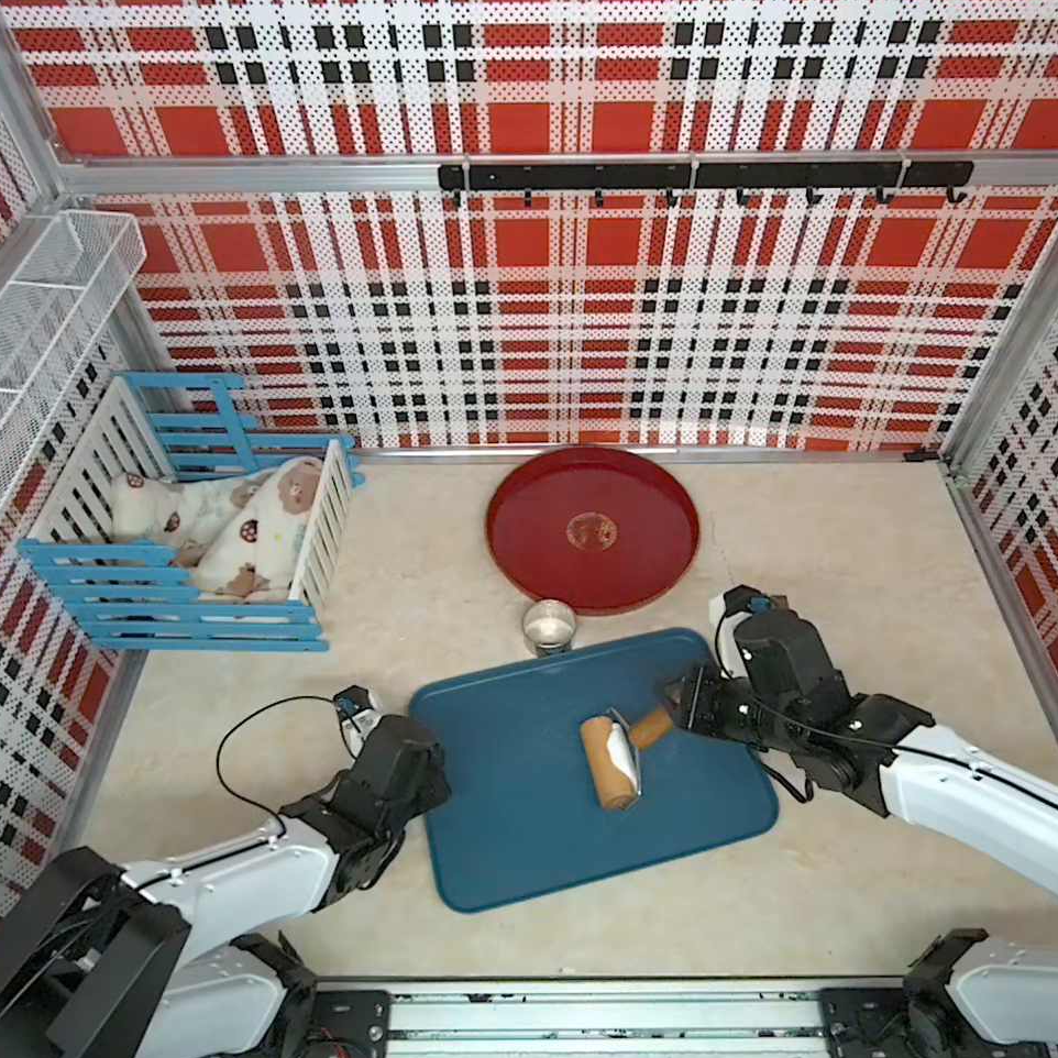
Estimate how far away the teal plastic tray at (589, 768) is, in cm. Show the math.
Real size ≈ 27.9 cm
Opposite edges: (566, 652), (612, 885)
Size in pixels = √((612 - 566)² + (885 - 652)²) = 237 px
Focal length ≈ 810 px
Depth = focal length × real size / size in pixels = 810 × 27.9 / 237 = 95.4 cm
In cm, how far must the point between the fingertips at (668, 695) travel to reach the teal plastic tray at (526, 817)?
20.4
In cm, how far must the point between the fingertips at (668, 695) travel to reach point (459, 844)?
27.3
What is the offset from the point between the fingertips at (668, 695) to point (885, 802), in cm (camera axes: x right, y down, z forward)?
11.9, 2.4, -26.4
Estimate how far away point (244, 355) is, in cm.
116.2
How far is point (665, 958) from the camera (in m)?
0.802
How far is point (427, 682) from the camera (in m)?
0.982
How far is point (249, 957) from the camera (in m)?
0.651
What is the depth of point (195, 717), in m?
0.981
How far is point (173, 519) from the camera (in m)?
1.089
